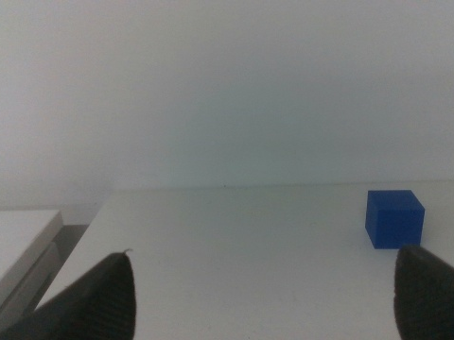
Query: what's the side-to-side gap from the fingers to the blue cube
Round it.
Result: 15 cm right.
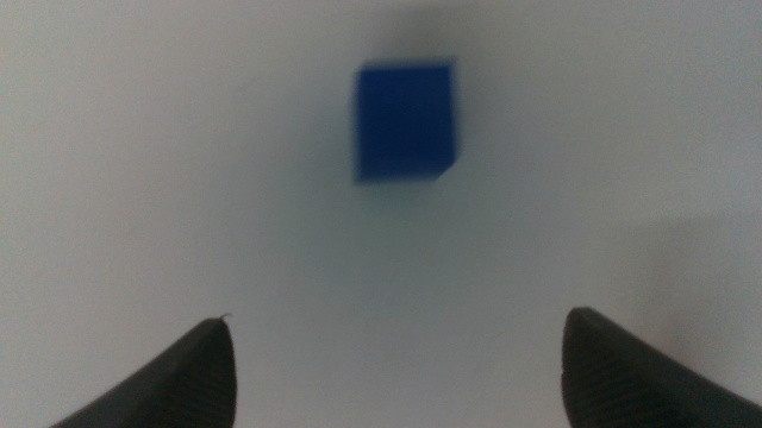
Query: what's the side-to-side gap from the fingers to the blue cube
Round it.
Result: 1 cm right.
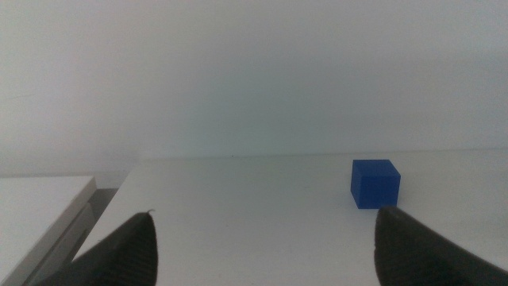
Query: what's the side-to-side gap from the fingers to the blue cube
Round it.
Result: 15 cm right.
